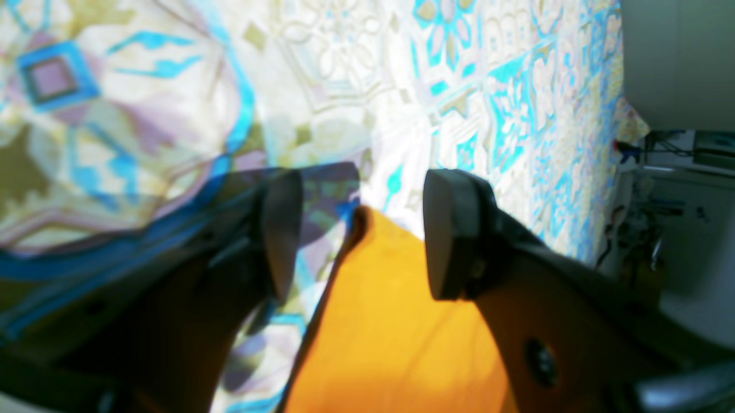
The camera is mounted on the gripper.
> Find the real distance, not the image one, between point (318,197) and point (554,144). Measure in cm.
Roughly 31.8 cm in a straight line.
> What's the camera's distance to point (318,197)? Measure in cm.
It's roughly 14.3 cm from the lens.
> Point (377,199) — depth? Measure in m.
Depth: 0.169 m.
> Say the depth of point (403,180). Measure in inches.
It's 7.1 in away.
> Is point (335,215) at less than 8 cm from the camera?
No.
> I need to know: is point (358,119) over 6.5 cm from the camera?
Yes.
